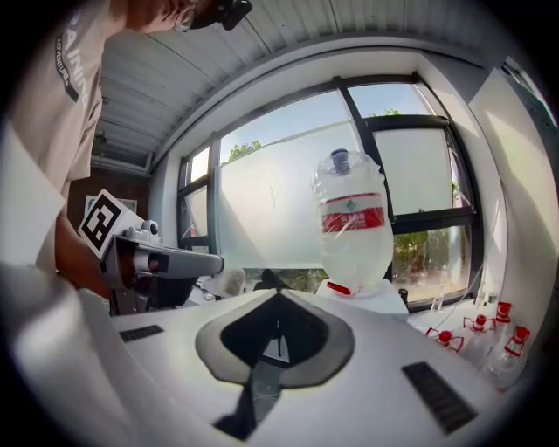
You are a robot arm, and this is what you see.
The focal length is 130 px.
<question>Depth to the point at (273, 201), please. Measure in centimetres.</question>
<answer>118.9 centimeters.</answer>
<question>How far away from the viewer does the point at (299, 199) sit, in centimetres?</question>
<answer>Close to 109.3 centimeters.</answer>
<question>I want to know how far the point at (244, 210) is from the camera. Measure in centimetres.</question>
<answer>Its depth is about 132.6 centimeters.</answer>
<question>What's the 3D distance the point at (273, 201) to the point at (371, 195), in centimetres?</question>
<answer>Estimated: 93.1 centimeters.</answer>
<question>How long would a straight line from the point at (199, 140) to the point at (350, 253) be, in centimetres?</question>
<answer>Looks like 236.1 centimeters.</answer>
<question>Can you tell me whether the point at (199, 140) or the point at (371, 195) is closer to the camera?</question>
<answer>That would be the point at (371, 195).</answer>
